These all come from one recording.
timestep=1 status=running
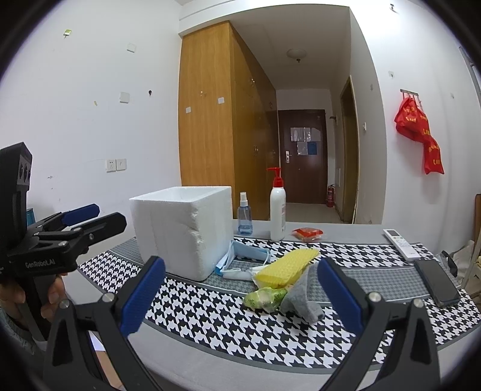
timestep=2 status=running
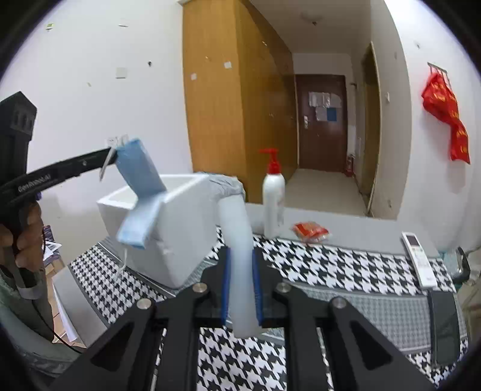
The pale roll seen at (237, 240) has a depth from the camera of 0.12 m.
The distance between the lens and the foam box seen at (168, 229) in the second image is 0.26 m.
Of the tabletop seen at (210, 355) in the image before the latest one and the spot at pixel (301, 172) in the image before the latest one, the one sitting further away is the spot at pixel (301, 172) in the image before the latest one.
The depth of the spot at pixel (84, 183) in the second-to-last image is 0.84 m.
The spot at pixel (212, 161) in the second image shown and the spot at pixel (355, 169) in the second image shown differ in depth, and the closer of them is the spot at pixel (212, 161) in the second image shown.
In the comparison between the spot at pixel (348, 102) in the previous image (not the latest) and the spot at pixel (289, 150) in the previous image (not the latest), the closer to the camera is the spot at pixel (348, 102) in the previous image (not the latest).
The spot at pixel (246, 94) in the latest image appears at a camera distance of 1.35 m.
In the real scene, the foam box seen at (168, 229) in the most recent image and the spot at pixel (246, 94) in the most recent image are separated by 1.46 m, point to point.
